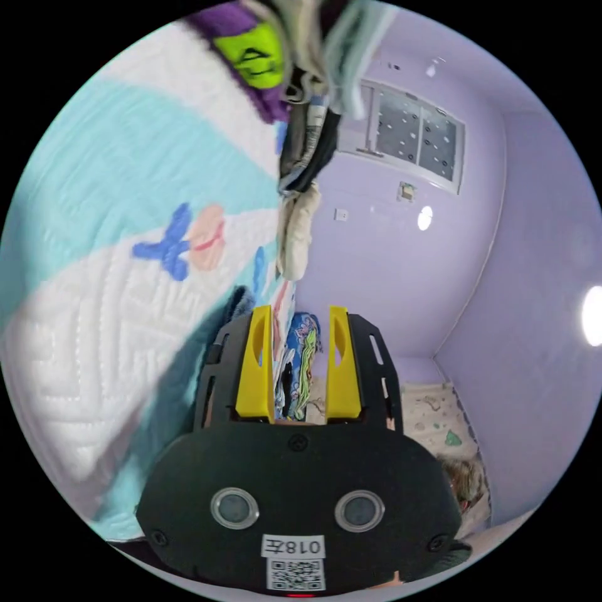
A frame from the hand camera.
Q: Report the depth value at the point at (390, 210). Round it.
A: approx. 63 inches
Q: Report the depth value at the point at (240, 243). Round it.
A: approx. 10 inches
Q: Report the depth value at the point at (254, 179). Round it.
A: approx. 9 inches
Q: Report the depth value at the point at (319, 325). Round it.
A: approx. 98 inches
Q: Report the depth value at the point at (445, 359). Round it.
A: approx. 99 inches
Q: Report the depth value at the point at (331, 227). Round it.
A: approx. 69 inches
